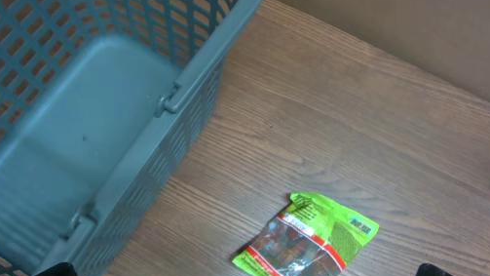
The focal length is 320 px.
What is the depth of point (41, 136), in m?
0.484
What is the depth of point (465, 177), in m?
0.520
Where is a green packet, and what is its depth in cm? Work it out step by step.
Pixel: (311, 241)
Edges: (272, 220), (341, 269)
Apparent size = sqrt((341 - 272)**2 + (269 - 220)**2) = 85 px
Physical size ~ 11.8 cm
Distance = focal length * physical size / apparent size = 320 * 11.8 / 85 = 44.4 cm
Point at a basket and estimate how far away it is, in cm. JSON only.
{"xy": [75, 75], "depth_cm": 50.8}
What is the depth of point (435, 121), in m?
0.540
